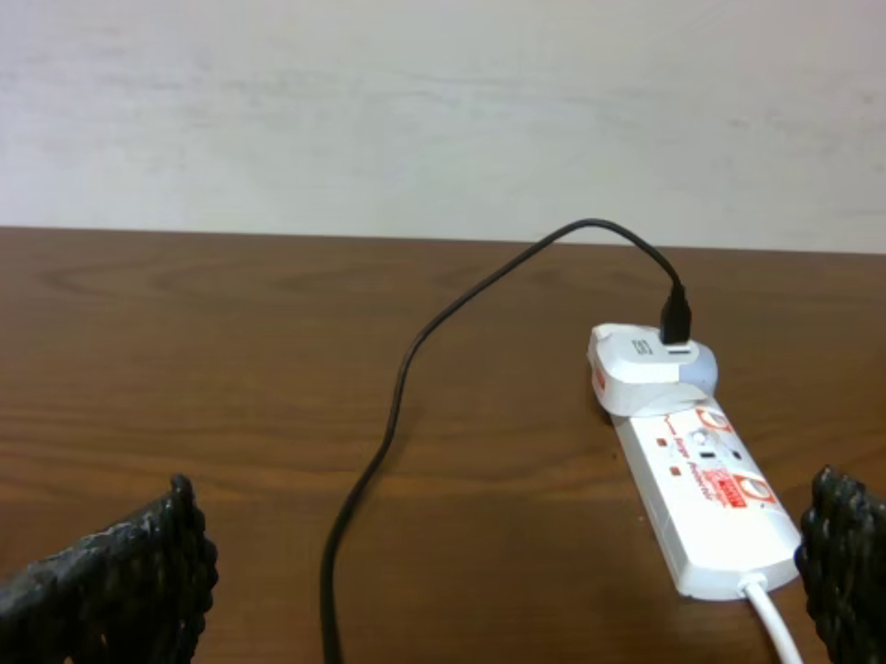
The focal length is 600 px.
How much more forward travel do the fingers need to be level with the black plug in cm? 24.6 cm
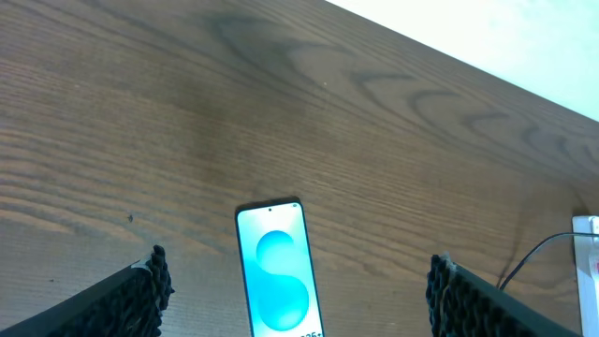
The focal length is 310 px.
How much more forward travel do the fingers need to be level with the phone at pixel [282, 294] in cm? 15.3 cm
